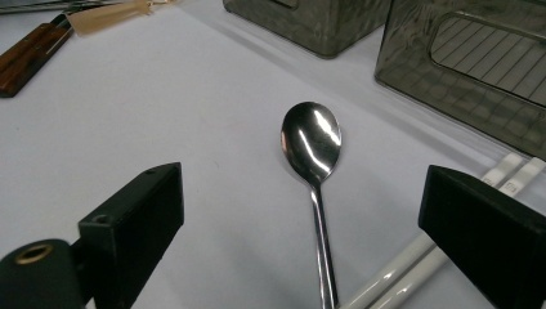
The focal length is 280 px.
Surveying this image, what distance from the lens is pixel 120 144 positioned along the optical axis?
188 mm

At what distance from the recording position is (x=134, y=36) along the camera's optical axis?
27.9 centimetres

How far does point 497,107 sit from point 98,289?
19.8 cm

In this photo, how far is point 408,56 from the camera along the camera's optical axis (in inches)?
7.06

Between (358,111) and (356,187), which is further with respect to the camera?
(358,111)

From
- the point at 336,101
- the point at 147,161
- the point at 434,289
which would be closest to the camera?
the point at 434,289

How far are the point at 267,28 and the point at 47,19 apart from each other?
25.9 cm

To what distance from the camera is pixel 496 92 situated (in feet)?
0.499

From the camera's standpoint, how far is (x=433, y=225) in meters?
0.086

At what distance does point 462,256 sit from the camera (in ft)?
0.247

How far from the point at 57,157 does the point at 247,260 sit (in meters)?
0.149

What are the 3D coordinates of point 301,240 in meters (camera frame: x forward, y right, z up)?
(0.139, 0.014, -0.042)

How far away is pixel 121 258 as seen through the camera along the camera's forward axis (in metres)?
0.061

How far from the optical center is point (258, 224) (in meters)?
0.145

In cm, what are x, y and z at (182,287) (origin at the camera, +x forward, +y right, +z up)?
(12.8, -4.2, -6.1)

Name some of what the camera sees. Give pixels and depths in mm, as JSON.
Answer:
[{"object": "shiny steel spoon", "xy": [313, 146], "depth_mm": 163}]

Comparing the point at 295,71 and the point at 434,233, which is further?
the point at 295,71

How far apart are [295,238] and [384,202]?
5.1 cm
